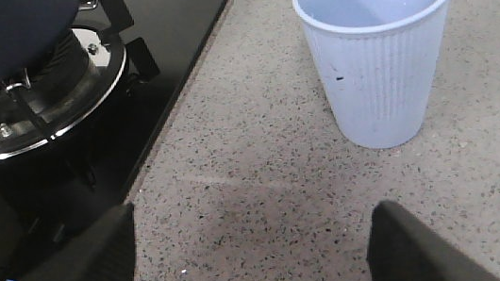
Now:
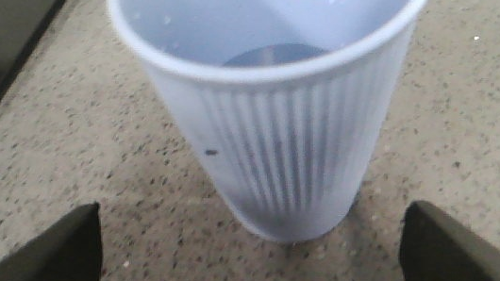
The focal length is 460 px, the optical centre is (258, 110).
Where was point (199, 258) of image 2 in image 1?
[323, 157]
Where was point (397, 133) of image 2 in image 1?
[451, 90]
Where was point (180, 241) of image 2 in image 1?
[311, 149]
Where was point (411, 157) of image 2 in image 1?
[459, 103]
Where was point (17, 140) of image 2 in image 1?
[204, 98]
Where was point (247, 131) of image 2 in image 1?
[362, 61]
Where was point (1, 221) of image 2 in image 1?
[203, 140]
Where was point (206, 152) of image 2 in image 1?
[336, 78]
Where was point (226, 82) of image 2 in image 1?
[355, 33]
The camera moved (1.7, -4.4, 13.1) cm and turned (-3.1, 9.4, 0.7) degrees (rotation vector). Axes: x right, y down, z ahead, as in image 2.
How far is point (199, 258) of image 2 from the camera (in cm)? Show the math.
In image 1: (323, 157)
Lens distortion: small
Without the rotation = (323, 157) rotated by (3.1, -9.4, -0.7) degrees = (247, 131)
Disparity in y = 131 - 258 = -127 px
Pixels from centre = 131 - 110 = 21 px
Depth = (focal length * move down - pixels from centre * move ahead) / disparity = (460 * (-4.4) - 21 * 13.1) / (-127) = (-2024 - 275.1) / (-127) = -2299.1 / (-127) = 18.1 cm
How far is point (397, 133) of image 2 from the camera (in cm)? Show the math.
In image 1: (451, 90)
Lens distortion: small
Without the rotation = (451, 90) rotated by (3.1, -9.4, -0.7) degrees = (367, 65)
Disparity in y = 65 - 133 = -68 px
Pixels from centre = 65 - 110 = -45 px
Depth = (focal length * move down - pixels from centre * move ahead) / disparity = (460 * (-4.4) - (-45) * 13.1) / (-68) = (-2024 - (-589.5)) / (-68) = -1434.5 / (-68) = 21.1 cm
